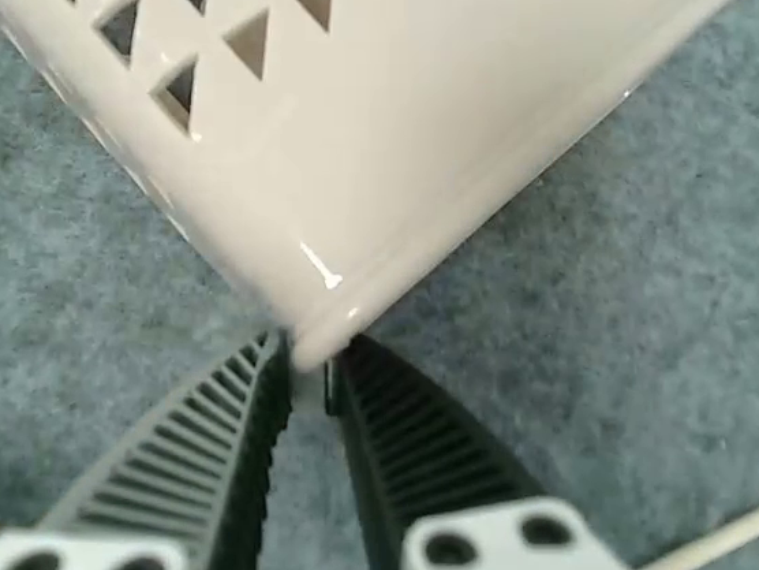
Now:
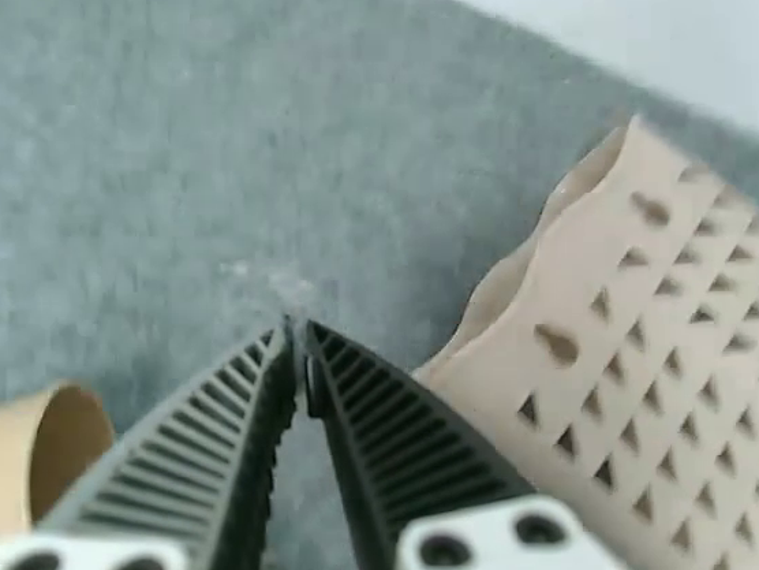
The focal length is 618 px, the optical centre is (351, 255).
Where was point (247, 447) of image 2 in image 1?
on the gripper
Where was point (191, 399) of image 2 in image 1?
on the gripper
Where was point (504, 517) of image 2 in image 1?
on the gripper
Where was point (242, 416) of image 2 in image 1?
on the gripper
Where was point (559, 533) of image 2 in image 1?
on the gripper
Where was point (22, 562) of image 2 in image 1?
on the gripper
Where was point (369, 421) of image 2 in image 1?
on the gripper
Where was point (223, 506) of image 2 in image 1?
on the gripper
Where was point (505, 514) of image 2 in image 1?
on the gripper
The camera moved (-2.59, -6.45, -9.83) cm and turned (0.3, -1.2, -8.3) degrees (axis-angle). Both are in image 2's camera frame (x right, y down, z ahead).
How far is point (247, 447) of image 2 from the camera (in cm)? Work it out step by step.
Match in image 1: it moves with the camera, so can't triangulate
Depth by eye ≈ 9.5 cm
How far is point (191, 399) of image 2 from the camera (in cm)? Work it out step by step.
Match in image 1: it moves with the camera, so can't triangulate
Depth by eye ≈ 10.4 cm
